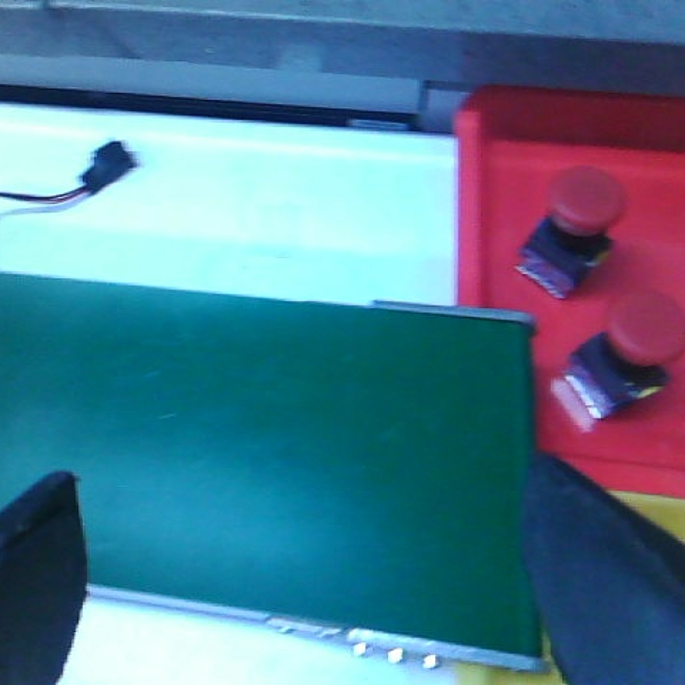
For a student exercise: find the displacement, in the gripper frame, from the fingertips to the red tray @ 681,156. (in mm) right: 242 mm; up: 13 mm; forward: 369 mm
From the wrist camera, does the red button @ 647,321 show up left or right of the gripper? right
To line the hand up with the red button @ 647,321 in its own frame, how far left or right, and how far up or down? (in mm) right: 157 mm; down: 42 mm
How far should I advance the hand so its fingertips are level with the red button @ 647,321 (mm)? 209 mm
